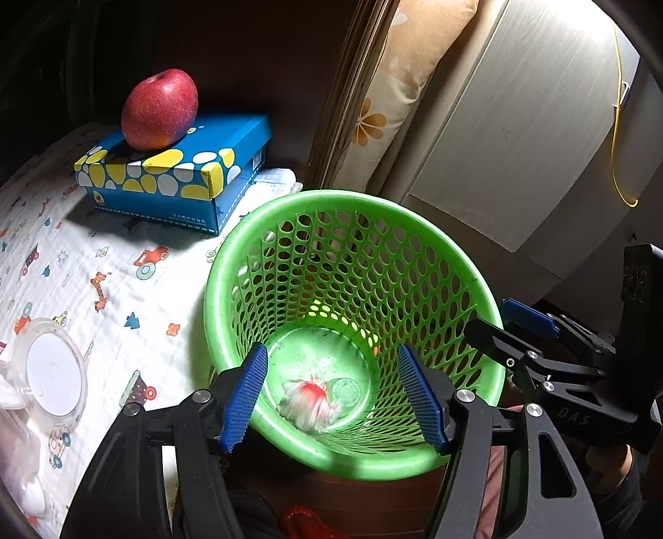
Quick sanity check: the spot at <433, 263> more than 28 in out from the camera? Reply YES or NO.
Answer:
NO
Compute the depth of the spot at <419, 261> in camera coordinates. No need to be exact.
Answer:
12 in or so.
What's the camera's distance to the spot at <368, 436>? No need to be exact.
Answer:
9 in or so.
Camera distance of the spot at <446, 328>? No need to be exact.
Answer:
Its depth is about 11 in.
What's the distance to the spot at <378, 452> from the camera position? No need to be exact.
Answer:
6 in or so.
